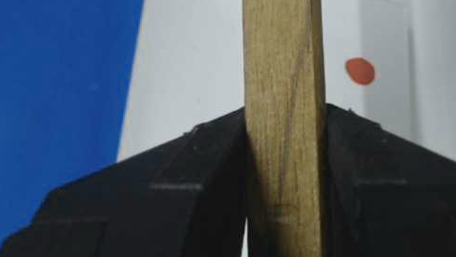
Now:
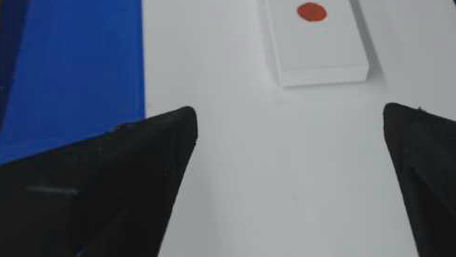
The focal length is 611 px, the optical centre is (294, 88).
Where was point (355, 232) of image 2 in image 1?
out of view
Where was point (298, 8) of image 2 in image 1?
out of view
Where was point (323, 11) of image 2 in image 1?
out of view
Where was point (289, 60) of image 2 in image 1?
out of view
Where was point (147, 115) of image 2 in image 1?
out of view
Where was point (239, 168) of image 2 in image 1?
out of view
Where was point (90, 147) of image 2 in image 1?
on the gripper
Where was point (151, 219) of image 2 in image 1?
on the gripper
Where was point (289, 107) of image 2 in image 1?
out of view
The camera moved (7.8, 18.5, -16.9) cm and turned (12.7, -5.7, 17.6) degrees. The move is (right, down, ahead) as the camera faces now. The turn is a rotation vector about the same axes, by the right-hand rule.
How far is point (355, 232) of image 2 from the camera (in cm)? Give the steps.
In image 1: out of view, so can't triangulate
Estimated depth ≈ 31.8 cm
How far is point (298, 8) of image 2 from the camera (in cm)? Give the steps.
In image 1: out of view, so can't triangulate
Estimated depth ≈ 39.9 cm
